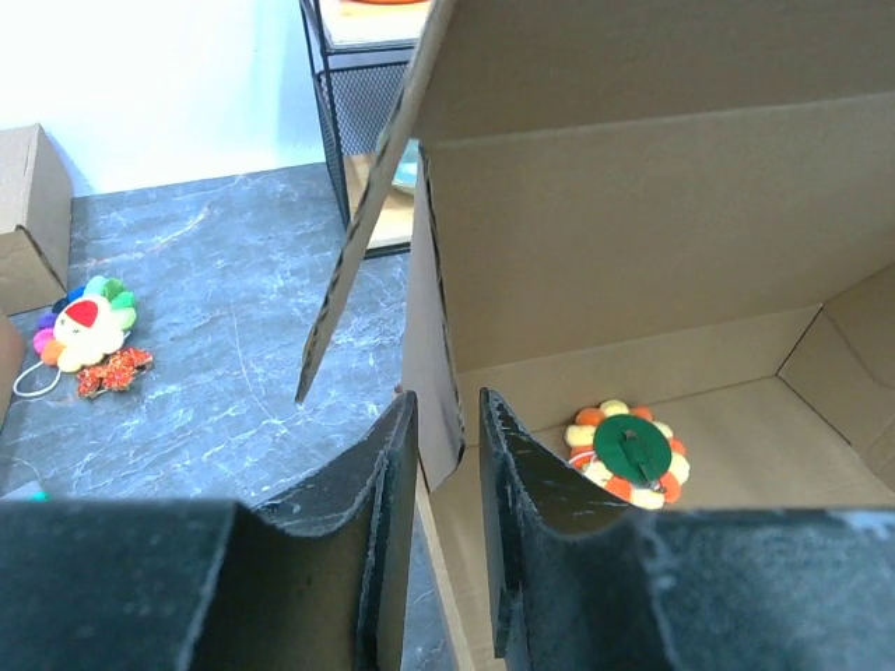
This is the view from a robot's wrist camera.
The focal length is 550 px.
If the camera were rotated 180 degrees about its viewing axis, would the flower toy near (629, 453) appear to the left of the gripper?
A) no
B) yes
B) yes

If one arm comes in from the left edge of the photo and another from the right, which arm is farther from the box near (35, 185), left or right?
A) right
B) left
A) right

